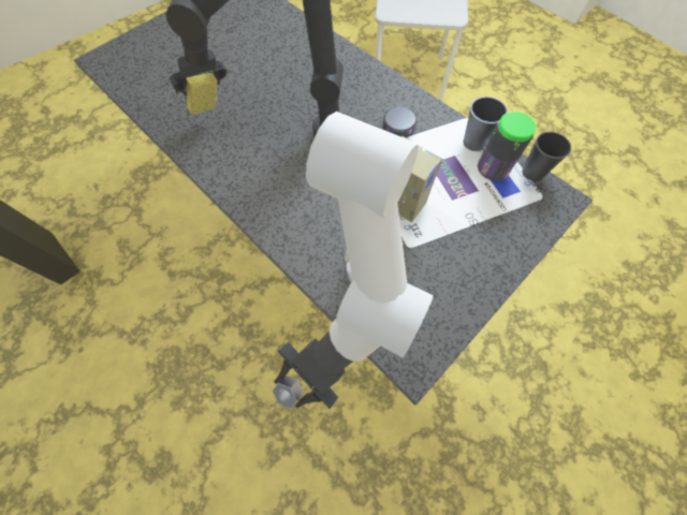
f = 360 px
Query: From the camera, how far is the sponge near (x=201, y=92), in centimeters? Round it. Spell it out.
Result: Eighty-six centimetres
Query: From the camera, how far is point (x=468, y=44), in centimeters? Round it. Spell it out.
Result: Two hundred thirty-two centimetres
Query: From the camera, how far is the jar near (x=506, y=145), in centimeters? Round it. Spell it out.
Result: Seventy-seven centimetres
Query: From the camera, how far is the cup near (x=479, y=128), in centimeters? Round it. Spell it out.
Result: Eighty-four centimetres
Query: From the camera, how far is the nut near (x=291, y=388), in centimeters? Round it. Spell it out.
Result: Fifty-three centimetres
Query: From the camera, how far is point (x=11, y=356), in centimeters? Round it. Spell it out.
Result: One hundred fifty-three centimetres
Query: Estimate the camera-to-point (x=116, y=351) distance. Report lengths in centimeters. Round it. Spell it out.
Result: One hundred fifty-three centimetres
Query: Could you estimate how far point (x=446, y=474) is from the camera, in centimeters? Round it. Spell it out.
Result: One hundred thirty-three centimetres
